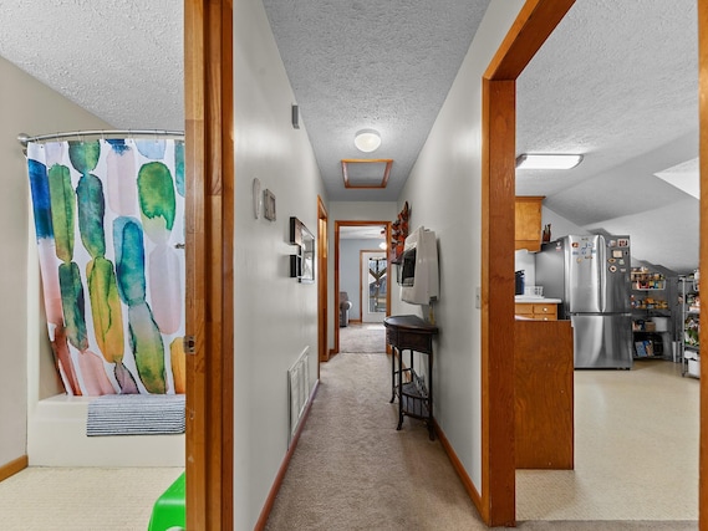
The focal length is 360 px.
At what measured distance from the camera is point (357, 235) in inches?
353

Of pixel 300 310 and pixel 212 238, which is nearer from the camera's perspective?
pixel 212 238

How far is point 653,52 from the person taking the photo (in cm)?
193

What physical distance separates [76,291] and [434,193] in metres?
2.55

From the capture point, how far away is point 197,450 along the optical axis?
1.12 metres

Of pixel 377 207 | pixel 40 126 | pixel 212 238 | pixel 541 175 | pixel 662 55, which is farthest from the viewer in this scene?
pixel 377 207

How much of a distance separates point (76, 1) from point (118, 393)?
2.14 m

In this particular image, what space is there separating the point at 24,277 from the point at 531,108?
3.57 meters

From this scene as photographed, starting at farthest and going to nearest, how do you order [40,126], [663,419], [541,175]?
[541,175] → [663,419] → [40,126]

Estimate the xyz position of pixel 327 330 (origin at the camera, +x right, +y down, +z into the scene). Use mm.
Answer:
(-356, 894, 4996)

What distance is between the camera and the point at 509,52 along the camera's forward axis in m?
1.47

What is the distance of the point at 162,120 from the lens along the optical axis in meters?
2.87

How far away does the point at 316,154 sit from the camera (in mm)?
3625

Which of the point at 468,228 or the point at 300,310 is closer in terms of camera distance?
the point at 468,228

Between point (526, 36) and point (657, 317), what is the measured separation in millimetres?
5377

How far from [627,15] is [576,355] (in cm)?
399

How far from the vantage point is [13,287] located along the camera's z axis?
7.06ft

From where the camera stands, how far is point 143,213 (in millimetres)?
2162

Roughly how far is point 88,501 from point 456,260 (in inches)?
94.1

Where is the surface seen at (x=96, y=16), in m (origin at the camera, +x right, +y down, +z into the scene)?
(-1.25, -1.21, 1.77)

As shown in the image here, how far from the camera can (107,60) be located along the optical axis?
210cm

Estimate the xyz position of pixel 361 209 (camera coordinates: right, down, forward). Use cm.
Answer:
(12, -87, 559)
